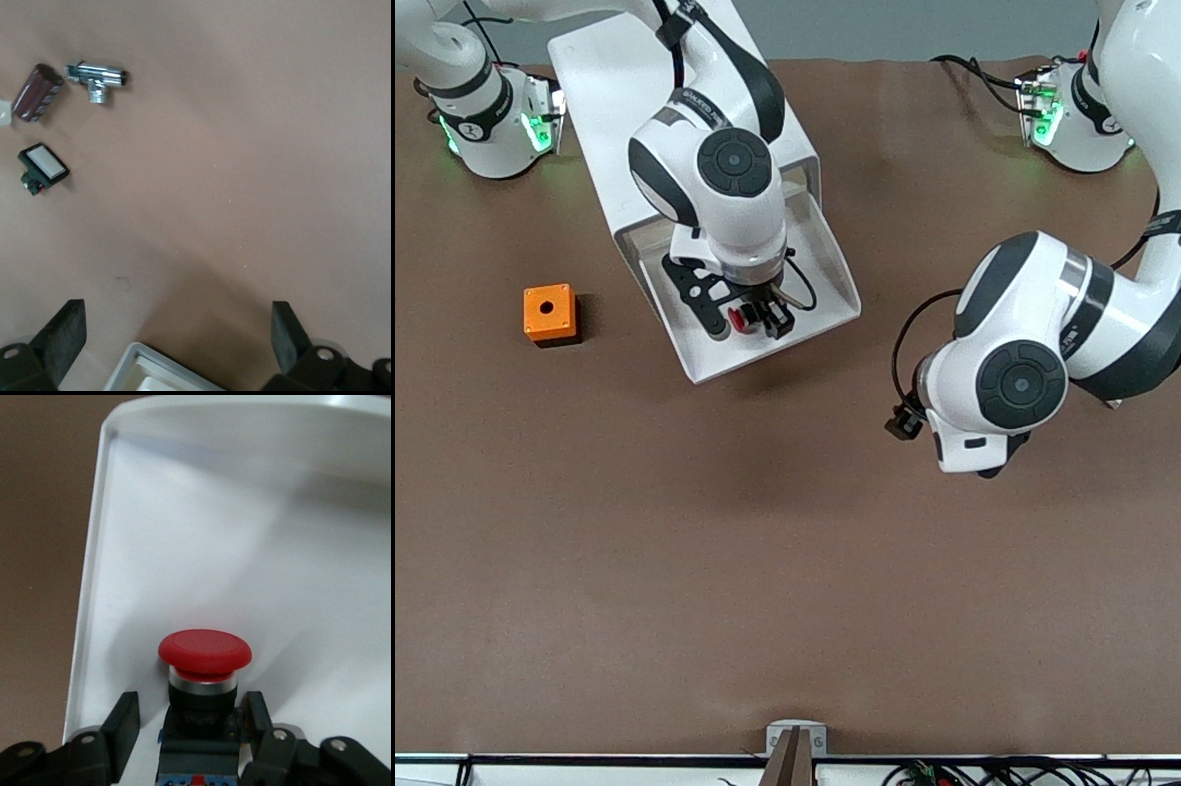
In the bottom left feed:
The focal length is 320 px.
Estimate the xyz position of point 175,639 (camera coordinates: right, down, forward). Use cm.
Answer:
(-0.9, 2.1, 13.8)

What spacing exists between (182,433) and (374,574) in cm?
11.0

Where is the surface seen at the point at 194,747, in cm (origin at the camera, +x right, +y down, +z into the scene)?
(0.0, 6.4, 12.8)

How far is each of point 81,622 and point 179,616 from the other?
46mm

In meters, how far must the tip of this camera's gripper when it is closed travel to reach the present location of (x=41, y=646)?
0.13

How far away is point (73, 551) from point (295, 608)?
0.15m

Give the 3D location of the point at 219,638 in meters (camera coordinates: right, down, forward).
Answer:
(0.011, 0.022, 0.142)

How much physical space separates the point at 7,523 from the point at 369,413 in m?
0.22

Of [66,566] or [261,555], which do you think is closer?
[261,555]

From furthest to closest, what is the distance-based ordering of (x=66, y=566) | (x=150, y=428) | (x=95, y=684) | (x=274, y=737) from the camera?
(x=66, y=566) → (x=95, y=684) → (x=150, y=428) → (x=274, y=737)

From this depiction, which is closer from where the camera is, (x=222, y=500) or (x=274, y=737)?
(x=274, y=737)

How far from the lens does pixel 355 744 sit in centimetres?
10.1

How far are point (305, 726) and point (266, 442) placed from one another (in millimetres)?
138

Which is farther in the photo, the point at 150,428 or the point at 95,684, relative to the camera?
the point at 95,684

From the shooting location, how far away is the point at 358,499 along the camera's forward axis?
144 mm

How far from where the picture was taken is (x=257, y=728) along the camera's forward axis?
0.12m

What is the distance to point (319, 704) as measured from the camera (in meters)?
0.16

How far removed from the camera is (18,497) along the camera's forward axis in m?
0.21

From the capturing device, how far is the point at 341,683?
0.511ft

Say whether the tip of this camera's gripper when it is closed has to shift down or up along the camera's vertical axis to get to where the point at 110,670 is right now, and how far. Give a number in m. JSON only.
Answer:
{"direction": "up", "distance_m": 0.021}

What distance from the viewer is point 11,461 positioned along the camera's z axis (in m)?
0.21

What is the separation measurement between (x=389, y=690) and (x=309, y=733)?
0.154 ft

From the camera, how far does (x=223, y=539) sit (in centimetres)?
14.8

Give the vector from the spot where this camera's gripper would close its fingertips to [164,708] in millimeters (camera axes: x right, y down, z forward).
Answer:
(-15, -1, -4)

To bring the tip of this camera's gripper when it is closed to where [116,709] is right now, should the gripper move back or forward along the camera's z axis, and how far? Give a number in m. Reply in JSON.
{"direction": "back", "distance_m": 0.024}

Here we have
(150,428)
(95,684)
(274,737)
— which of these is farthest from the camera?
(95,684)

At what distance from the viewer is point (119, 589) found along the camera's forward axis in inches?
5.97
